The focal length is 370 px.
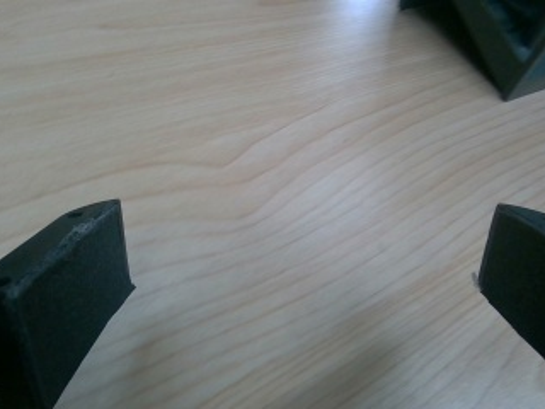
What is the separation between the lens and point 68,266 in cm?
6.5

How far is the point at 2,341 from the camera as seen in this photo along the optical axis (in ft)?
0.180

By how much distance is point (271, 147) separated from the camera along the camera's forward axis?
0.154m

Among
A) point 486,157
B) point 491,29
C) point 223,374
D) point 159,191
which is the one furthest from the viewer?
point 491,29

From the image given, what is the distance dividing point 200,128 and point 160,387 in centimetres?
9.8

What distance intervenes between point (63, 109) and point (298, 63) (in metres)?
0.111

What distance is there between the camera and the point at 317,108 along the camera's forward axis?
170 millimetres

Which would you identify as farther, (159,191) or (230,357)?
(159,191)

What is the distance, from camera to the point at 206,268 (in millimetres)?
121

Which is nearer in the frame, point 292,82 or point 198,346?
point 198,346

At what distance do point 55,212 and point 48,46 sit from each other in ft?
0.316

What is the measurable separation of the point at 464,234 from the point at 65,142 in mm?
158

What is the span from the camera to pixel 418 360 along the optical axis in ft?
0.372

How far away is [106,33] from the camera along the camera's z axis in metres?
0.184

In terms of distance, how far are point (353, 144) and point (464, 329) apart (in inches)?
3.26

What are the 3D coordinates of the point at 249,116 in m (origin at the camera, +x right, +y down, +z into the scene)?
(-0.010, -0.038, 0.162)

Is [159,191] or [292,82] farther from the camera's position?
[292,82]

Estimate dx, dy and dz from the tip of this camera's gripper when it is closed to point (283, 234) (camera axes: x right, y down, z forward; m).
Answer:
(-0.005, 0.004, 0.019)

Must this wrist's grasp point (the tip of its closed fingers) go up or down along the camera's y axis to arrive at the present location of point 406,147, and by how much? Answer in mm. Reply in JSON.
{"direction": "up", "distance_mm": 32}

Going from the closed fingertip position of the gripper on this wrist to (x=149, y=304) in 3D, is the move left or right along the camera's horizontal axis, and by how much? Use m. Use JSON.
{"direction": "left", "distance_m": 0.047}

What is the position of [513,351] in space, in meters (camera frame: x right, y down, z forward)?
(0.078, 0.048, 0.119)

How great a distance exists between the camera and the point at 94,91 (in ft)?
0.522

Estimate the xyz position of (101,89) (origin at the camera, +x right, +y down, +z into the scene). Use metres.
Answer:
(-0.075, -0.051, 0.160)

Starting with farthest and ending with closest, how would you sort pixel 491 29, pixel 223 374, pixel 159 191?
1. pixel 491 29
2. pixel 159 191
3. pixel 223 374

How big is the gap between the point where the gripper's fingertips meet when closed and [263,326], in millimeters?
33

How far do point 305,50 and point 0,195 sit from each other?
0.502 feet

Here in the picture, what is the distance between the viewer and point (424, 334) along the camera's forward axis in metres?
0.118
